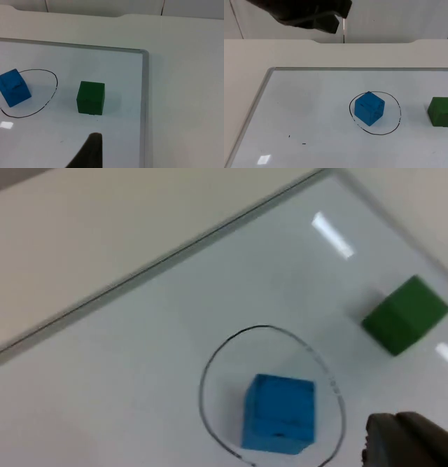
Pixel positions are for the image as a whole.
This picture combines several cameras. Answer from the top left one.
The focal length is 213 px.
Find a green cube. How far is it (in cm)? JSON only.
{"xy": [91, 98], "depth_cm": 41.1}
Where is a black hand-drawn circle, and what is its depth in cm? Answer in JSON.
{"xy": [39, 91], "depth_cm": 48.6}
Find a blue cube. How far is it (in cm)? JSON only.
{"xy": [14, 88], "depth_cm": 42.4}
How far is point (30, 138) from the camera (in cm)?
40.8
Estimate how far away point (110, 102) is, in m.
0.467
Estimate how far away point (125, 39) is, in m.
0.620
